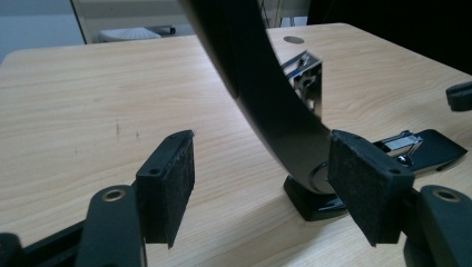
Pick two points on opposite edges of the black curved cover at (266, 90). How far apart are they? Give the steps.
Physical size ≈ 2.5 cm
Edges: (238, 106), (287, 79)
Apparent size = √((287 - 238)² + (106 - 79)²) = 56 px
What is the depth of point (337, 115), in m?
0.344
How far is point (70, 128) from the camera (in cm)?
28.1
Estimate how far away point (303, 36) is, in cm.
59.6
